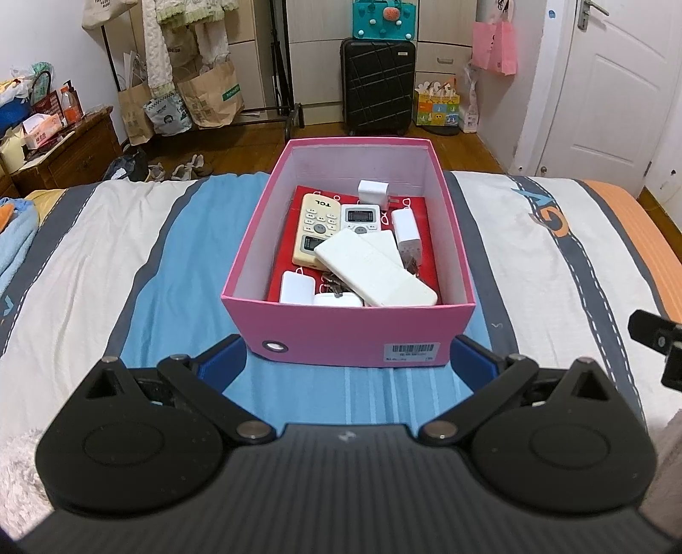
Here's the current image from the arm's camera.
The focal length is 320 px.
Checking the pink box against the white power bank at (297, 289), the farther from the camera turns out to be the white power bank.
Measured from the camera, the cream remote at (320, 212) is 17.0 inches away.
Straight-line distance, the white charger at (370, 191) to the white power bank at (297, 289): 7.0 inches.
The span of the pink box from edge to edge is 8.4 inches.
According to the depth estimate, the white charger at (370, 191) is 17.2 inches from the camera.
